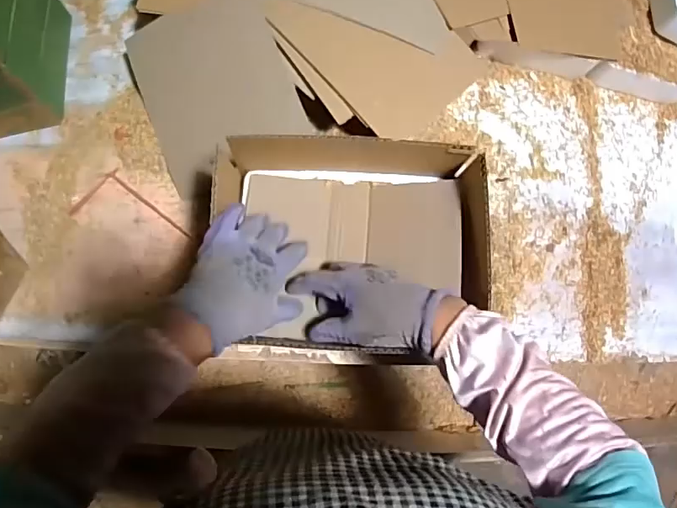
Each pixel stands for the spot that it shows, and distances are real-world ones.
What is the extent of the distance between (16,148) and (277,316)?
510 mm

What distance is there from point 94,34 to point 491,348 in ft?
2.26

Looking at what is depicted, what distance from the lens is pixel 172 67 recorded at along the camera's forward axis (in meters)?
0.60

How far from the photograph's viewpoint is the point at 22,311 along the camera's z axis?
59.7 centimetres

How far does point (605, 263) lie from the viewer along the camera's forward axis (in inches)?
26.18

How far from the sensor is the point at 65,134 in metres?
0.64

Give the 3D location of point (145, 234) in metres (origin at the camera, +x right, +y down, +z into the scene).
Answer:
(-0.245, -0.027, 0.627)

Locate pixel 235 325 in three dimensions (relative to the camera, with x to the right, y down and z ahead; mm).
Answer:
(-81, 56, 397)

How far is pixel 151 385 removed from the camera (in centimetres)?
33.7

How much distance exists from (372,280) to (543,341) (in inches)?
12.93

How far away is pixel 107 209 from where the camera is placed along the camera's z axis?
2.075ft

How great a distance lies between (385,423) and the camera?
2.430 ft

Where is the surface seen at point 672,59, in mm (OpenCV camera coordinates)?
(535, -317, 653)

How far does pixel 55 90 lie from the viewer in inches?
24.27

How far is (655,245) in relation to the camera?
0.68 m
